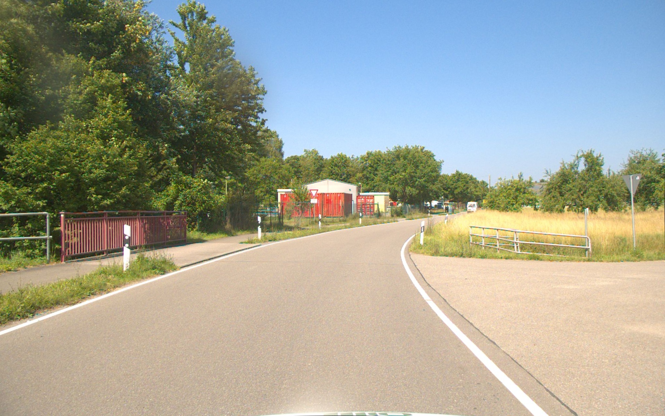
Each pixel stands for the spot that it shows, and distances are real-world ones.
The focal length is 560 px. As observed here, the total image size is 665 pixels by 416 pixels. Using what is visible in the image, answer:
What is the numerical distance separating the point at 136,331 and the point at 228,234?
22.6 metres

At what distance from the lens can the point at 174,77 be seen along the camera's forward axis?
103ft

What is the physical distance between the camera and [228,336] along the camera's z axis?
6.58 metres

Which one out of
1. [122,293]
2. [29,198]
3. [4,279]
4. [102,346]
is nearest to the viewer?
[102,346]

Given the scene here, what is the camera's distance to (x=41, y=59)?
58.6ft

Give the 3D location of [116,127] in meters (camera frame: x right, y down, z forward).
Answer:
(-7.60, -2.53, 19.16)

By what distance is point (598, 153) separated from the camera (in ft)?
212

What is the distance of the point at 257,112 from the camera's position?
1324 inches

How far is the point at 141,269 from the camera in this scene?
12215 mm

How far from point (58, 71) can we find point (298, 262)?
10641mm

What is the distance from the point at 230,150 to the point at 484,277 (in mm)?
22166

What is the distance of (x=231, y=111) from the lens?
32.2 meters

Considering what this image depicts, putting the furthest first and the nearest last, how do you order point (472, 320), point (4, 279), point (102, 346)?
point (4, 279) > point (472, 320) > point (102, 346)

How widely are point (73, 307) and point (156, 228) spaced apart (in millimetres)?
11232

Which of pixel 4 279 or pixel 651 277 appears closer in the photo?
pixel 4 279

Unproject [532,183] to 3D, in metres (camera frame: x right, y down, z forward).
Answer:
(23.70, -2.40, 67.95)

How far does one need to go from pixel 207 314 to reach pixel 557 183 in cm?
6456

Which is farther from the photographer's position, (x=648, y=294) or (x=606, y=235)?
(x=606, y=235)

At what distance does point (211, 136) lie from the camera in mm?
31982

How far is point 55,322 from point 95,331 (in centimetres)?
87

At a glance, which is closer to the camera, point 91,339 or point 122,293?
point 91,339

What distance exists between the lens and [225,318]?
7613 millimetres

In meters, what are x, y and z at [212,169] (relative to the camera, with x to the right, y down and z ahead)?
(-7.87, -2.11, 35.12)
